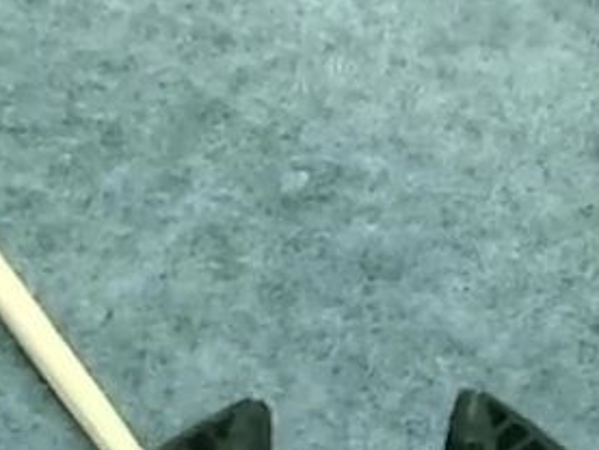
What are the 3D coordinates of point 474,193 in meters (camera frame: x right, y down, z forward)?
(0.031, -0.005, 0.169)

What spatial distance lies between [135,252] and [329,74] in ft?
0.150

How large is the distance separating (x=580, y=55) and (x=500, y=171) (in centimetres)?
2.8

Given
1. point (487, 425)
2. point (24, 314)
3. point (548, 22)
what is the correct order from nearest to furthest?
1. point (487, 425)
2. point (24, 314)
3. point (548, 22)

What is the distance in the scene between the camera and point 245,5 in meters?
0.173

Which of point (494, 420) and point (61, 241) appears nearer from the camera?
point (494, 420)

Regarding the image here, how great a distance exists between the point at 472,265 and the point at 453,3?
4.8cm

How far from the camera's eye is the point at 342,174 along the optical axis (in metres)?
0.168

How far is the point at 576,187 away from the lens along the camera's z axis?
0.560ft

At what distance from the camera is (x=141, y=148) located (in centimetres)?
16.6

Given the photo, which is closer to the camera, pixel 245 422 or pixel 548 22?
pixel 245 422

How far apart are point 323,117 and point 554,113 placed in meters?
0.042

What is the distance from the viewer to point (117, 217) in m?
0.163

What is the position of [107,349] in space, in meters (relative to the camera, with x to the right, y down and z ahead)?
(-0.031, 0.020, 0.158)

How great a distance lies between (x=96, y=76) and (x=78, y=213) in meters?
0.024

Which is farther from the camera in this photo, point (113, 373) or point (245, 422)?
point (113, 373)

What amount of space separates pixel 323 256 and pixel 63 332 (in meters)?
0.044

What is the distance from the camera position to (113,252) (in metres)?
0.162

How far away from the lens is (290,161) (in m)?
0.168

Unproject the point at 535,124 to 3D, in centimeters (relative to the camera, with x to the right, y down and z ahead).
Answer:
(4.2, -1.8, 17.3)

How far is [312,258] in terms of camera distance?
16.4 cm

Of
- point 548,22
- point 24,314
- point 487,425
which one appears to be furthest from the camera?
point 548,22

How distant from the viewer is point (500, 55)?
17.5cm
